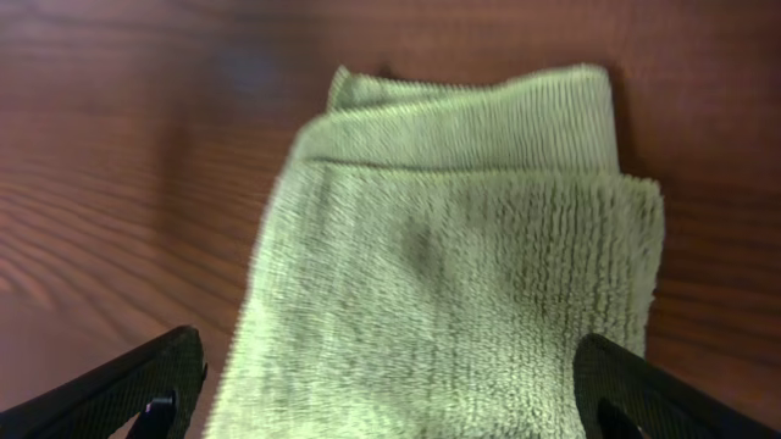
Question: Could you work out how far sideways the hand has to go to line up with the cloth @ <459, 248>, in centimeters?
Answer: 2.8 cm to the right

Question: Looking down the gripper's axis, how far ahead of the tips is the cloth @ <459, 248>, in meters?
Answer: Roughly 0.063 m

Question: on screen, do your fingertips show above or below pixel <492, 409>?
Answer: Above

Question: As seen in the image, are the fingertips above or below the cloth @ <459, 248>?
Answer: Below

